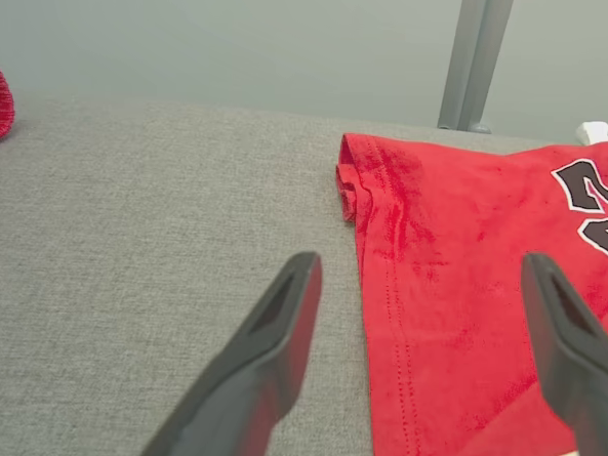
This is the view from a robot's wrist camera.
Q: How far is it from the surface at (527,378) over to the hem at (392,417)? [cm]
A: About 6.3cm.
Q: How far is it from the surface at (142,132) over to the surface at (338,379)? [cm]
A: About 23.5cm.
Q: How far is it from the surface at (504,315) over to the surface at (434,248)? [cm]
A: About 4.9cm.
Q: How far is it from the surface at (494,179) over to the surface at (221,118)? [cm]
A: About 20.4cm.
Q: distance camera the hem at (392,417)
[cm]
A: About 18.6cm.
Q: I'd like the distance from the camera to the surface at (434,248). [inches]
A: About 9.9in.
